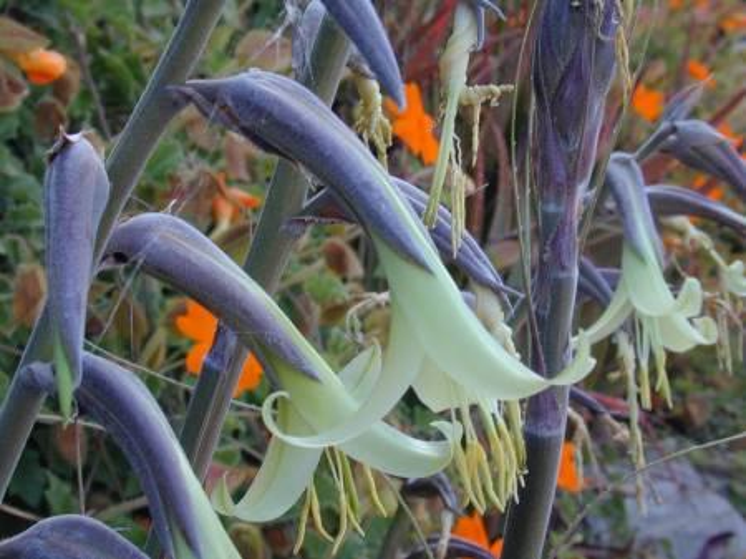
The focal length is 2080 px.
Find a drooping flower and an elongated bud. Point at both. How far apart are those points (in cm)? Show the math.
Drooping flower: pixel (292, 370), depth ≈ 26.3 cm
Elongated bud: pixel (72, 251), depth ≈ 23.3 cm
Difference across the image ≈ 2.8 cm
Depth difference = 26.3 - 23.3 = 3.0 cm
Total distance = √(difference across the image² + depth difference²) = √(2.8² + 3.0²) = 4.1 cm
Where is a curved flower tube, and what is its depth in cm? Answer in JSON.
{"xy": [382, 223], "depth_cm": 25.0}
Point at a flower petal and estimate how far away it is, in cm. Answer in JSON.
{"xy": [274, 476], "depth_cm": 26.6}
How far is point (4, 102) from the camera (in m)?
0.452
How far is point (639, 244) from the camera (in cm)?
36.2
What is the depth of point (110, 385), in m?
0.252
